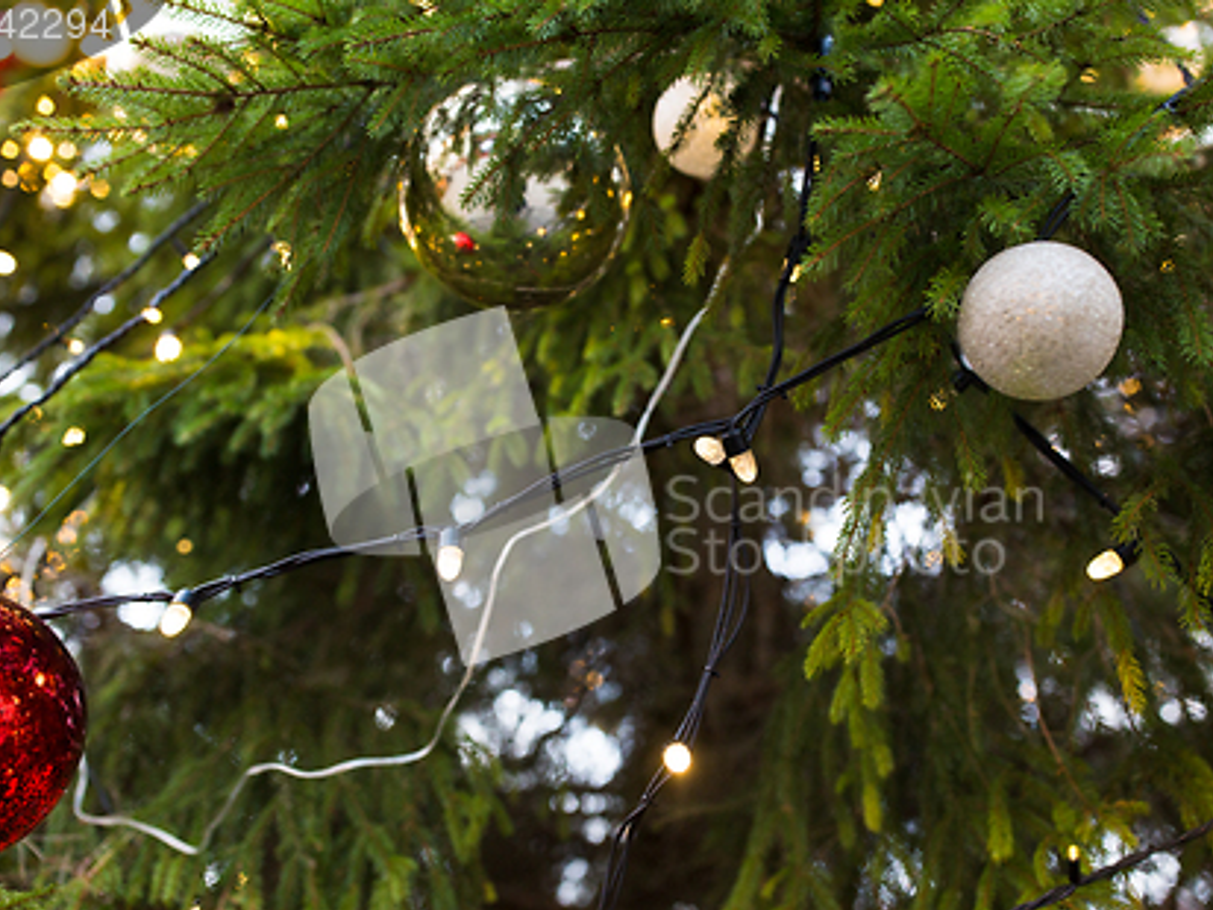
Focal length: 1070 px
Question: The white textured ball ornament at (1041, 321) is how far from the camera? Roughly is fine. Answer in a sentence.
Answer: The distance from the camera to the white textured ball ornament at (1041, 321) is 18 inches.

Question: How much is the width of the hanging ornament at (506, 206)? Roughly is fine. Answer in a sentence.
Answer: Width-wise, the hanging ornament at (506, 206) comes in at 5 inches.

Question: Please report the distance between the lens and the hanging ornament at (506, 206). Roughly is fine. Answer in a sentence.
Answer: In camera coordinates, the hanging ornament at (506, 206) has a depth of 24 inches.

Question: need width of the white textured ball ornament at (1041, 321)
Roughly is fine. Answer in a sentence.
Answer: The true width of the white textured ball ornament at (1041, 321) is 3 inches.

